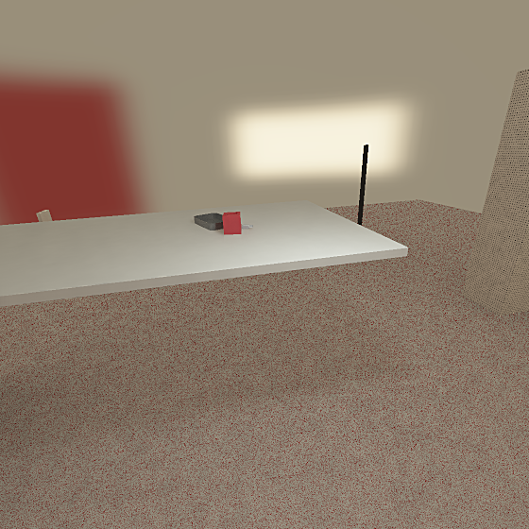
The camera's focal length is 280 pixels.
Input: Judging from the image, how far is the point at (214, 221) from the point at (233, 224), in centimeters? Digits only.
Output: 23.9
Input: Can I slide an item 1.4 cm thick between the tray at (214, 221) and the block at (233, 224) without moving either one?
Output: Yes.
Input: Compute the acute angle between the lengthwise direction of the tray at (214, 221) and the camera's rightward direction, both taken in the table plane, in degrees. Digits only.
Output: 56
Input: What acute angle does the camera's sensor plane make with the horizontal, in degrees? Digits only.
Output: 68
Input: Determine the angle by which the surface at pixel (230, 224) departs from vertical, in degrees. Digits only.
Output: 0
